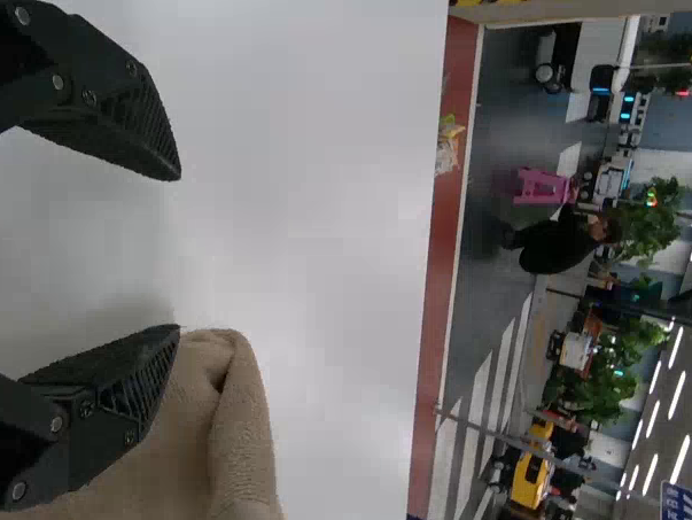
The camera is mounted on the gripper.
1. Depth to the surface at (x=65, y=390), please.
around 121 millimeters
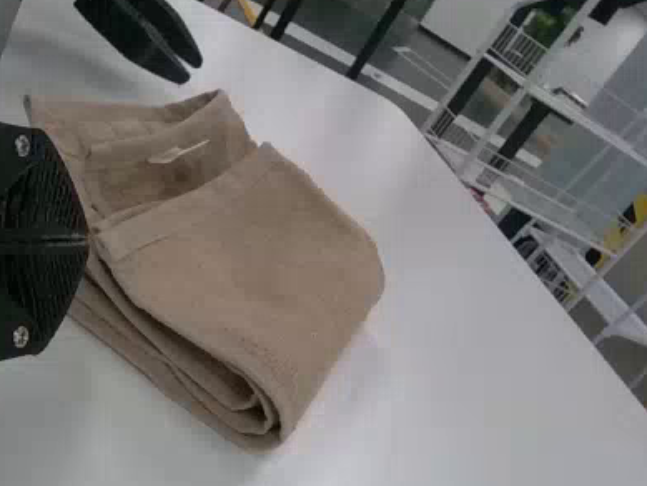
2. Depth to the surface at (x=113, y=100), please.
around 525 millimeters
